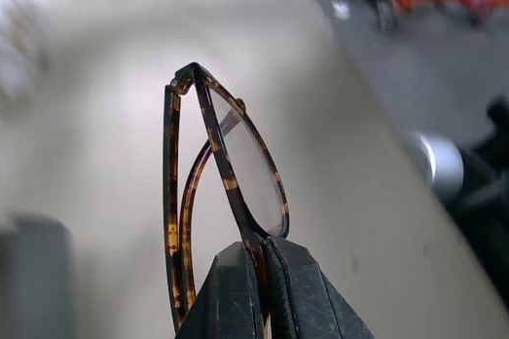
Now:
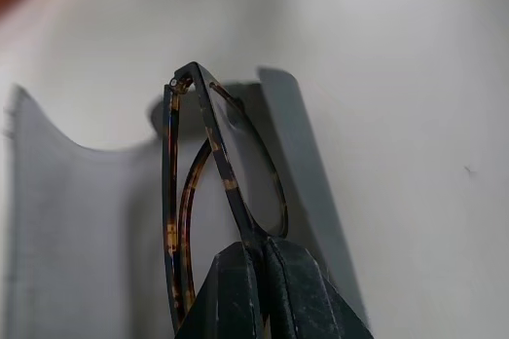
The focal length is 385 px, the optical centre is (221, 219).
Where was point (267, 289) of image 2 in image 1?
on the gripper
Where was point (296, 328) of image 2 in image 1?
on the gripper
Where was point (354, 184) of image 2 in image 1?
[149, 325]
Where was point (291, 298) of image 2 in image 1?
on the gripper
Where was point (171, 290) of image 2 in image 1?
on the gripper
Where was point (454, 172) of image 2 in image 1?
hidden
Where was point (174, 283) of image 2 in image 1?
on the gripper
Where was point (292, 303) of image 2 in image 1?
on the gripper
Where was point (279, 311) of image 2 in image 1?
on the gripper
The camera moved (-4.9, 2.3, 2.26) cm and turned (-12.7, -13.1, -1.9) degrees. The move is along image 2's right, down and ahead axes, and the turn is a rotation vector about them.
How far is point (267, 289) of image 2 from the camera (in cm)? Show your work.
Same point in image 1: it moves with the camera, so can't triangulate
Depth ≈ 7.5 cm
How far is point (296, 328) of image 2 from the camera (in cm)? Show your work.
Same point in image 1: it moves with the camera, so can't triangulate
Depth ≈ 6.2 cm
